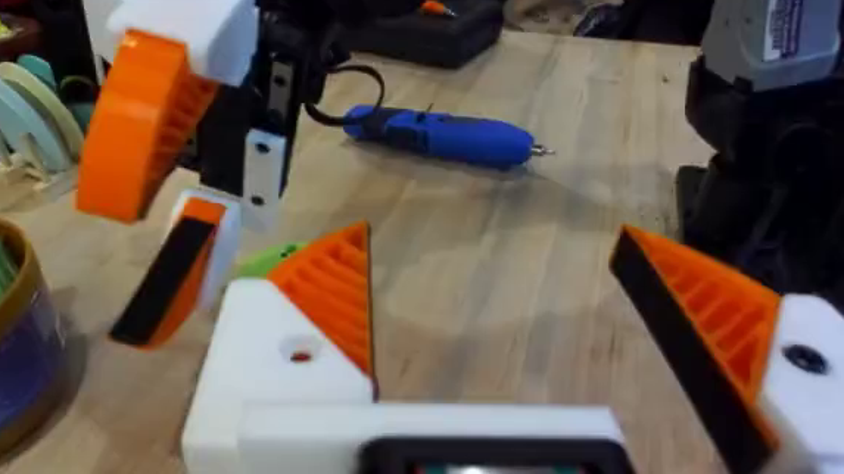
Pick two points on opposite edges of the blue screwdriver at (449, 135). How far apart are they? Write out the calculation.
Real size: about 4.5 cm
Edges: (446, 158), (453, 115)
Apparent size = sqrt((453 - 446)^2 + (158 - 115)^2) = 44 px
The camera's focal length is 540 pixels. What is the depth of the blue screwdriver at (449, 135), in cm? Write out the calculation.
Distance from the camera = focal length * real size / apparent size = 540 * 4.5 / 44 = 55.2 cm
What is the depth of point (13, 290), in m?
0.285
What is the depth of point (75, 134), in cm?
53.1
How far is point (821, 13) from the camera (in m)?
0.297
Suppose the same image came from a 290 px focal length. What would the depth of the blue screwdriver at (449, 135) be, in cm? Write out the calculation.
Distance from the camera = focal length * real size / apparent size = 290 * 4.5 / 44 = 29.7 cm
